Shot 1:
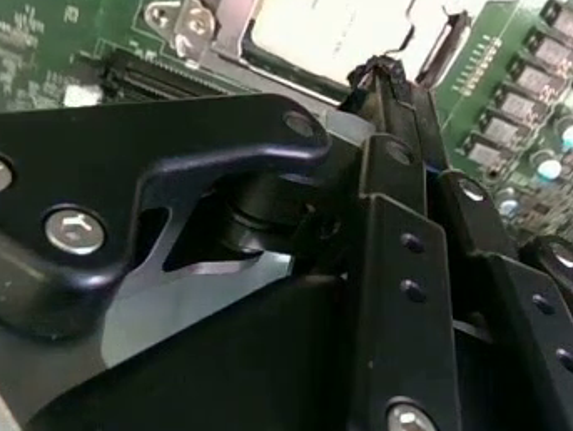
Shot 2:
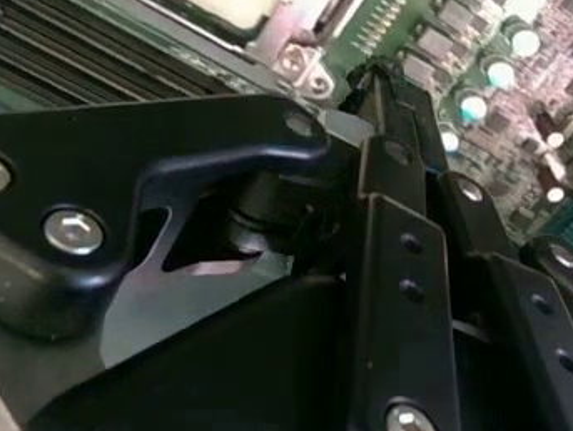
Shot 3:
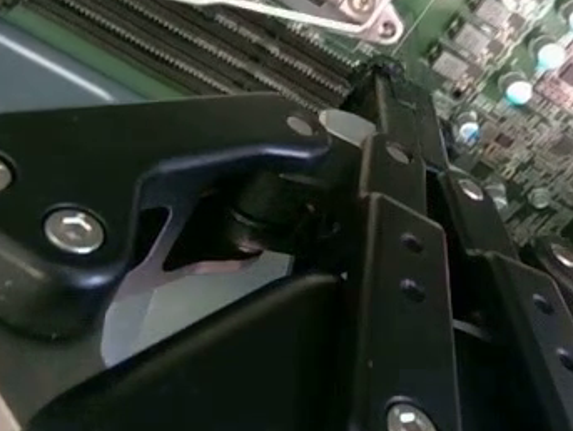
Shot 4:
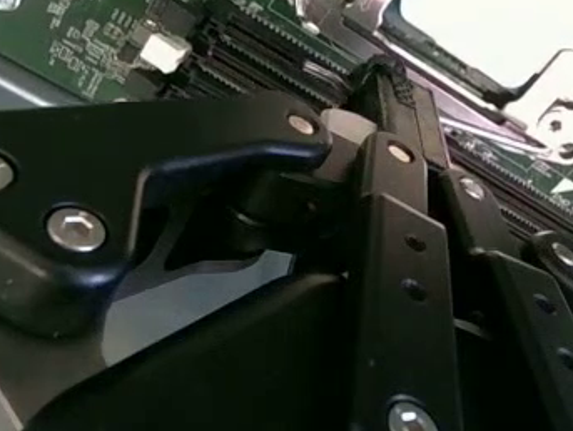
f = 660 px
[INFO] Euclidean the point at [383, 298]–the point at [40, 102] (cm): 12.9
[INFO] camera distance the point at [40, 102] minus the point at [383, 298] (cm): 9.6
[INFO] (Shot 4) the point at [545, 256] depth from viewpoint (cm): 11.6
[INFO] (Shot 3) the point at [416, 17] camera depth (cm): 19.7
